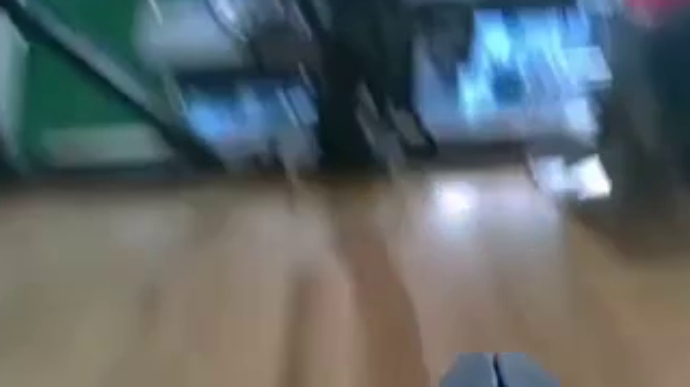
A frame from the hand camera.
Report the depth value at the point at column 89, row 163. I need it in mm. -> 791
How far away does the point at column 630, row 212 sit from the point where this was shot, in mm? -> 602
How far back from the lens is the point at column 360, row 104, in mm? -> 751
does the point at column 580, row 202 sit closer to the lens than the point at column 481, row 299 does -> no
